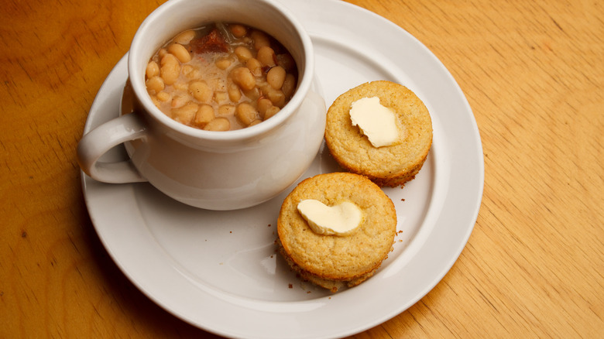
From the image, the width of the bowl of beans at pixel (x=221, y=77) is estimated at 8.5 cm.
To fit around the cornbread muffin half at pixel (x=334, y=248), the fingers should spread 7.0 cm.
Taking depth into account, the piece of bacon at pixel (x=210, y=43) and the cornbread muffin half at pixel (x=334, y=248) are 13.9 cm apart.
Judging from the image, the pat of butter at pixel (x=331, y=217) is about 3.7 cm long.
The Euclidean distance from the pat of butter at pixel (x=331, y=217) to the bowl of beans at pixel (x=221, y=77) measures 10.3 cm.
